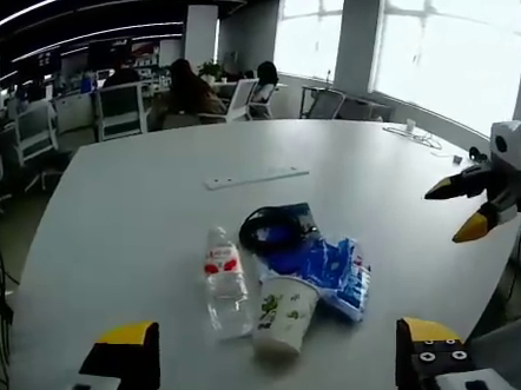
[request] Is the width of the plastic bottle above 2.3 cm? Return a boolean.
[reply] True
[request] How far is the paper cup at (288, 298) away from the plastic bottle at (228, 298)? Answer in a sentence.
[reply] The distance is about 7.1 cm.
